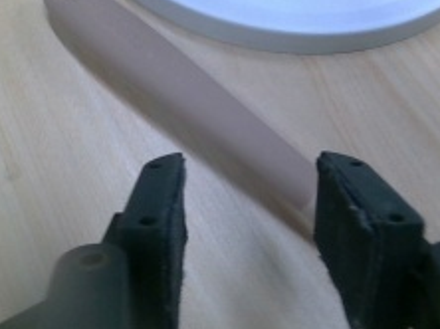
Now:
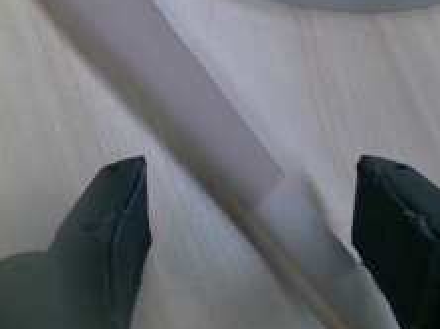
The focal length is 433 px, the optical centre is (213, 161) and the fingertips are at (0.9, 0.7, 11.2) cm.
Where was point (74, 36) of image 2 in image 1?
[134, 102]
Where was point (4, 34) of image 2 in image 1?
[80, 109]
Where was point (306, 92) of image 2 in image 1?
[324, 117]
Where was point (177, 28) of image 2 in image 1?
[216, 80]
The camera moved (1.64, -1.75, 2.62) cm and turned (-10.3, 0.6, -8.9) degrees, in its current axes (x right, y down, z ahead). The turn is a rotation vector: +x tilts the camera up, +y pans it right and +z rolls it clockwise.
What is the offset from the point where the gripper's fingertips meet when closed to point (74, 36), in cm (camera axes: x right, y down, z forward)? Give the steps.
Same point in image 1: (134, 102)
Lens distortion: small
Corrected for the turn = (134, 102) rotated by (10.3, -0.6, 8.9) degrees = (142, 7)
Parallax in x = 142 − 74 = 68 px
Pixels from centre = 142 − 213 = -71 px
Depth = (focal length × move right − pixels from centre × move ahead) / parallax = (433 × 1.64 − (-71) × 2.62) / 68 = (710.12 − (-186.02)) / 68 = 896.14 / 68 = 13.2 cm
Right of the camera = (x − centre x) × depth / focal length = (74 − 213) × 13.2 / 433 = -4.2 cm
Down from the camera = (y − centre y) × depth / focal length = (36 − 161) × 13.2 / 433 = -3.8 cm
From the fingertips = (right, down, depth) − fingertips = (-4.2, -3.8, 13.2) − (0.9, 0.7, 11.2) = (-5.1, -4.5, 2.0) cm
Would the fingertips close on that exact spot? no
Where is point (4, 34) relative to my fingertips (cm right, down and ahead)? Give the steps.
Same point in image 1: (80, 109)
Lens distortion: small
Corrected for the turn = (80, 109) rotated by (10.3, -0.6, 8.9) degrees = (85, 6)
Parallax in x = 85 − 4 = 81 px
Pixels from centre = 85 − 213 = -128 px
Depth = (focal length × move right − pixels from centre × move ahead) / parallax = (433 × 1.64 − (-128) × 2.62) / 81 = (710.12 − (-335.36)) / 81 = 1045.48 / 81 = 12.9 cm
Right of the camera = (x − centre x) × depth / focal length = (4 − 213) × 12.9 / 433 = -6.2 cm
Down from the camera = (y − centre y) × depth / focal length = (34 − 161) × 12.9 / 433 = -3.8 cm
From the fingertips = (right, down, depth) − fingertips = (-6.2, -3.8, 12.9) − (0.9, 0.7, 11.2) = (-7.1, -4.5, 1.7) cm
Would the fingertips close on that exact spot? no
